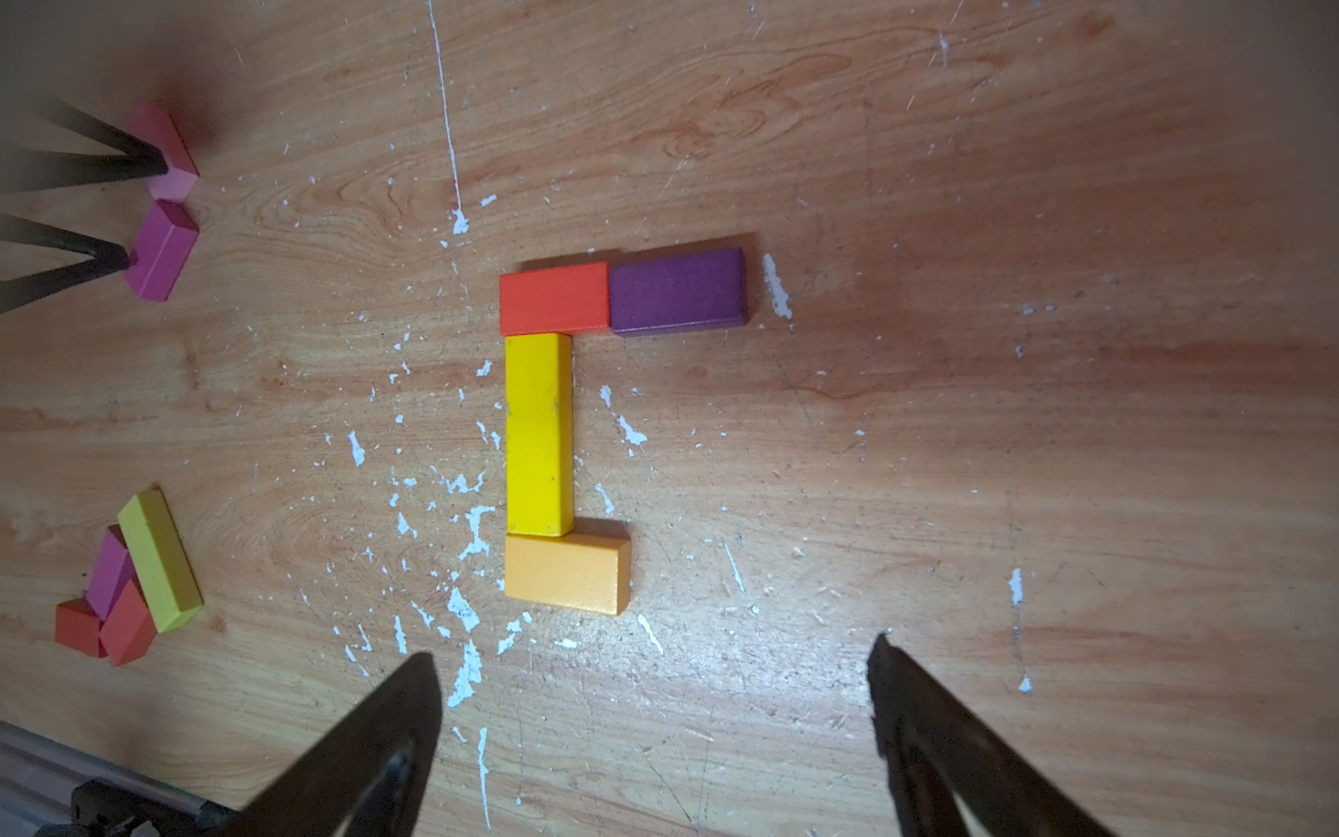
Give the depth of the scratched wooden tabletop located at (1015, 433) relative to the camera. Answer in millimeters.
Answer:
It's roughly 174 millimeters from the lens.
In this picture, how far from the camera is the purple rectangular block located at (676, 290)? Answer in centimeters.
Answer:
The purple rectangular block located at (676, 290) sits about 20.3 centimeters away.
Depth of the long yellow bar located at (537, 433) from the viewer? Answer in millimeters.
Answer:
Its depth is about 226 millimeters.
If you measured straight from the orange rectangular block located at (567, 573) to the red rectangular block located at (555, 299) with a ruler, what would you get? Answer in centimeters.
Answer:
Close to 12.0 centimeters.
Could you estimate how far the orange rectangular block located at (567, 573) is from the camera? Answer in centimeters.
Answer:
Roughly 21.9 centimeters from the viewpoint.
